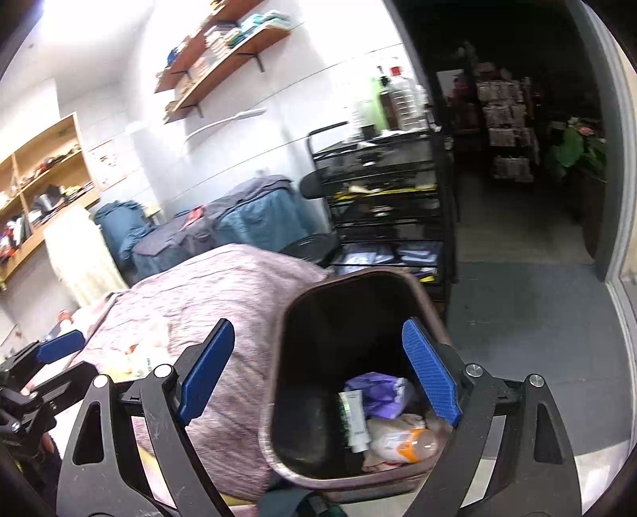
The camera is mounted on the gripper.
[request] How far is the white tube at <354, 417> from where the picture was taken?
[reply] about 0.375 meters
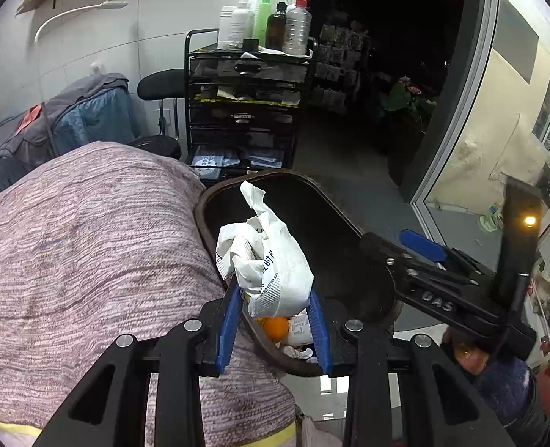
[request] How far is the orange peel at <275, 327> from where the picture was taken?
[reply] about 0.411 meters
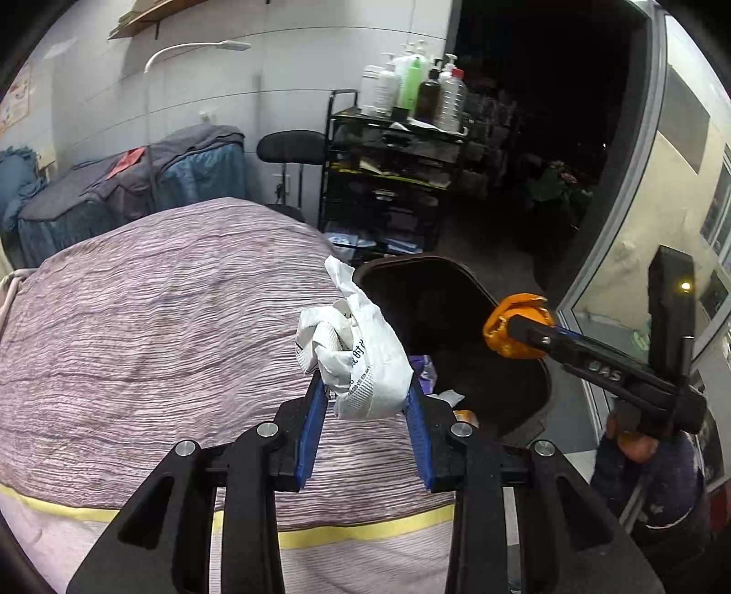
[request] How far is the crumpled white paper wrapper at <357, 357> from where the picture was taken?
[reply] about 0.099 meters
